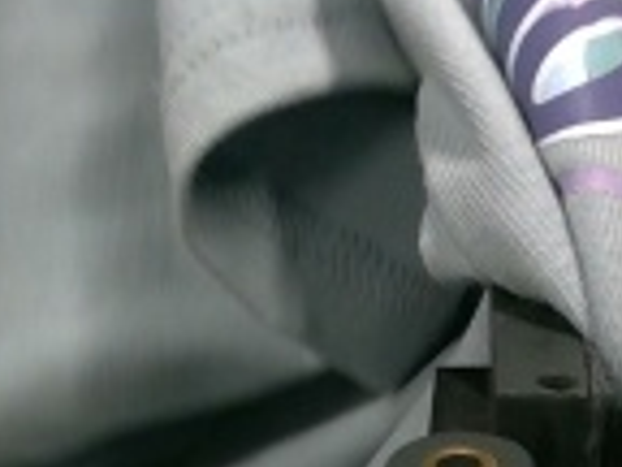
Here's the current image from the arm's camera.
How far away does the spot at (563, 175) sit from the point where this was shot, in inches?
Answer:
3.7
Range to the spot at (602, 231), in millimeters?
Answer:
90
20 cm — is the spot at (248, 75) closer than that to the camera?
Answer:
Yes
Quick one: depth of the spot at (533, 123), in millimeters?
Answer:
99
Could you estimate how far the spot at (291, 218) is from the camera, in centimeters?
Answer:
16.7
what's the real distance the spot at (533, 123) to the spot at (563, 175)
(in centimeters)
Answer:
0.9
